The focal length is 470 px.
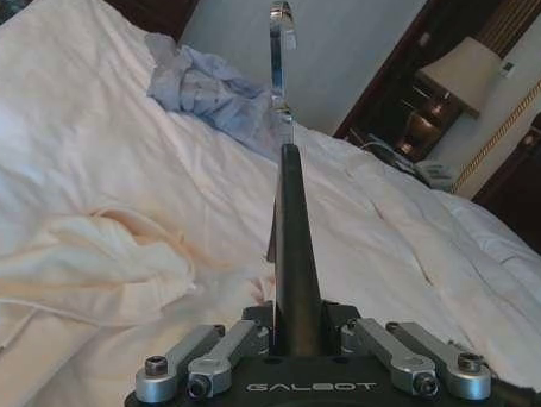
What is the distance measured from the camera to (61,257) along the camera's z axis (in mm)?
451

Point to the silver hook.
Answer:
(280,48)

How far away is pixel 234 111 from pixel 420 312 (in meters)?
0.638

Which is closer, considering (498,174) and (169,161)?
(169,161)

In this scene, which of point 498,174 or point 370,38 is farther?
point 370,38

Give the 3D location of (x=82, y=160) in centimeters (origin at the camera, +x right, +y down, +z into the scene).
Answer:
(-26.9, -6.2, 67.1)

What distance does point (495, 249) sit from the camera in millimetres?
1757

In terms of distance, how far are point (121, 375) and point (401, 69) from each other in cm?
378.1

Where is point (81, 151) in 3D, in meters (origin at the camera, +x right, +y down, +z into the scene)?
(-0.276, -0.076, 0.685)

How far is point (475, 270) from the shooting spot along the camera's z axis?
1.209 metres

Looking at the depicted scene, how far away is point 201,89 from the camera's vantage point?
44.33 inches

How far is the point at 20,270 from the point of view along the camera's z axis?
0.418m

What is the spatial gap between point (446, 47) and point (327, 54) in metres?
0.904

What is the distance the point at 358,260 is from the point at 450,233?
626mm

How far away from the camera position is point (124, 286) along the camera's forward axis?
49.3 cm

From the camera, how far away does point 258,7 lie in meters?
3.457

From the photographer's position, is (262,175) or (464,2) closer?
(262,175)

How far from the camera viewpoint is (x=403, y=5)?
366.4 centimetres
